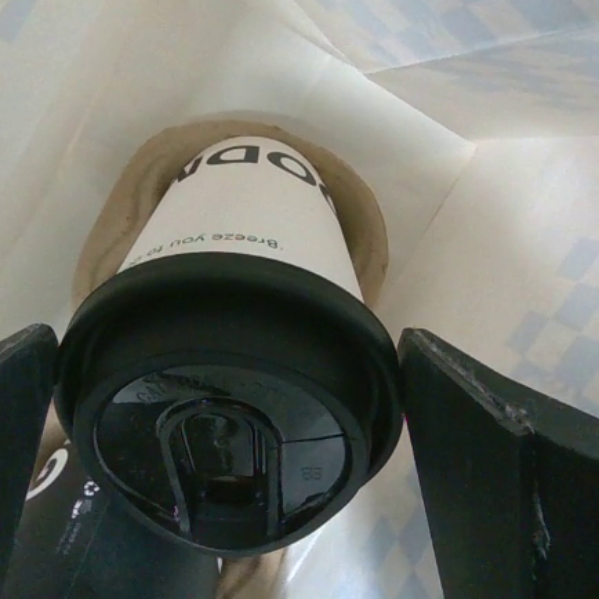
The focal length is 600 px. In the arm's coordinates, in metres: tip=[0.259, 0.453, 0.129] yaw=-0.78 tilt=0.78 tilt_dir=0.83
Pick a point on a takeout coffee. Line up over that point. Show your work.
Takeout coffee: pixel (231, 420)
Going straight down, the gripper lands at: (230, 340)
Gap right in the picture ≈ 0.001 m
Gap up in the picture ≈ -0.014 m
Picture right, in the arm's axes = (cos(yaw), sin(yaw)) = (cos(-0.78), sin(-0.78)) = (0.711, -0.703)
Picture up, in the arm's axes = (-sin(yaw), cos(yaw)) = (0.703, 0.711)
Move = gap right × picture right + gap up × picture up = 0.001 × (0.711, -0.703) + (-0.014) × (0.703, 0.711) = (-0.009, -0.011) m
Goal = tip + move = (0.259, 0.453) + (-0.009, -0.011) = (0.250, 0.442) m
Distance to move = √((-0.009)² + (-0.011)²) = 0.014 m
Lined up before moving (within 0.02 m)? 0.014 < 0.02, so yes
